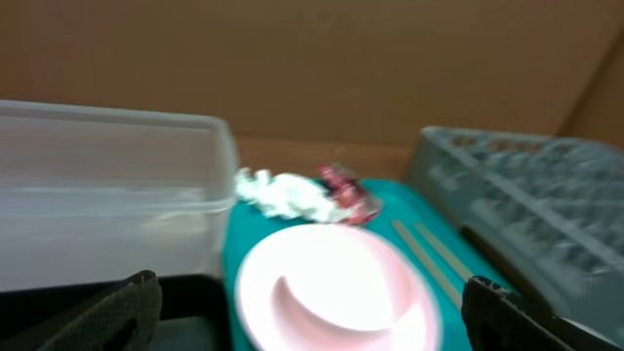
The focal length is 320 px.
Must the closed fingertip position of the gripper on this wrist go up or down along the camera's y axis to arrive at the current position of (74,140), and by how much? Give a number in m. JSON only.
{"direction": "up", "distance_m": 0.073}

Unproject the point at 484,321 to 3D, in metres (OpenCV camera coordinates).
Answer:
(0.046, 0.039, 0.084)

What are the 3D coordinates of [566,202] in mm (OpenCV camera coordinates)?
(440, 45, 543)

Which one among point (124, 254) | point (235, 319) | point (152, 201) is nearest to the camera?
point (124, 254)

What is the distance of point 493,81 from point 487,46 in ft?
0.30

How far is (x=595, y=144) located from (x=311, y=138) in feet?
2.04

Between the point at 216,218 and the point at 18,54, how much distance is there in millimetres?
468

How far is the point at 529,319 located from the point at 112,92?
1.997 ft

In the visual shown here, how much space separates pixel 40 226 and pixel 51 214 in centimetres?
1.1

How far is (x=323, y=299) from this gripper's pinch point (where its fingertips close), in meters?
0.23

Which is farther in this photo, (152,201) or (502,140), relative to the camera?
(502,140)

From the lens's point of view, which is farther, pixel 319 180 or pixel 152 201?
pixel 319 180

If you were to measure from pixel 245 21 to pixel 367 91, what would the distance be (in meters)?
0.27

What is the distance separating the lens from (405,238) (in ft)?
1.38

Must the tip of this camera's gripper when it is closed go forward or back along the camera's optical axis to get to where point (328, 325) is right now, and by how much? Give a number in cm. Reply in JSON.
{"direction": "forward", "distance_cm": 16.0}

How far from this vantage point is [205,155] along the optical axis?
39.0 cm

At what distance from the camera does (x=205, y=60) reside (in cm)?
53.1

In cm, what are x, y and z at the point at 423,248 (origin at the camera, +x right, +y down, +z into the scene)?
(14.3, 9.3, 41.1)

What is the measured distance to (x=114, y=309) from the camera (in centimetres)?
7.4

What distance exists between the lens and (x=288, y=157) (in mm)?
572

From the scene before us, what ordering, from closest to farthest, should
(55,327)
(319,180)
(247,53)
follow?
(55,327) → (319,180) → (247,53)

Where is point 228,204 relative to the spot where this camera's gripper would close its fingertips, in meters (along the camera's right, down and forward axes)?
(-0.064, -0.012, 0.148)

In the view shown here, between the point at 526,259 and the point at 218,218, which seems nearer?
the point at 218,218

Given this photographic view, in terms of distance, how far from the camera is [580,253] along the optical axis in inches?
12.46

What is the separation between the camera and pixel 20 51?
0.46m

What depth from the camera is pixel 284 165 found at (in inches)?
21.38

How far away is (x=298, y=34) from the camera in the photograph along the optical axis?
0.55 metres
